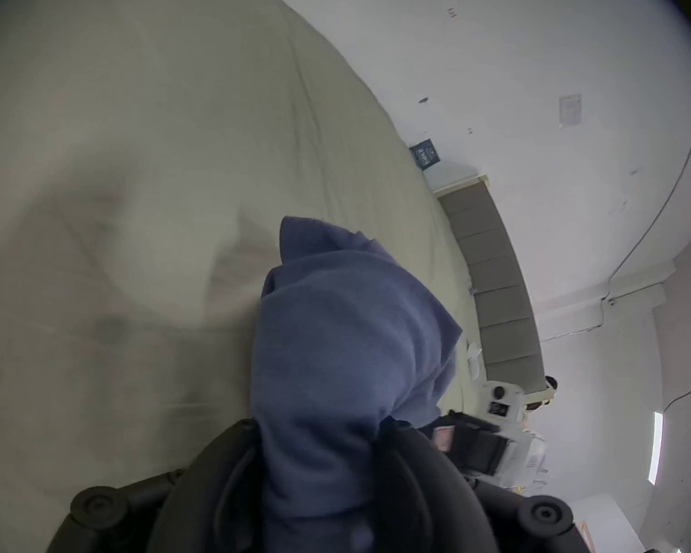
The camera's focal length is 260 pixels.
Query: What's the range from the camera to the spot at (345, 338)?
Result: 9.3 centimetres
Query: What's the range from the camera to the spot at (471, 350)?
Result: 81.8 centimetres
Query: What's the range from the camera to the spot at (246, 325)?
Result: 11.6 centimetres
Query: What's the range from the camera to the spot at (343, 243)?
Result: 12.7 centimetres
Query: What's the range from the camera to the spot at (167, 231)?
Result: 9.3 centimetres
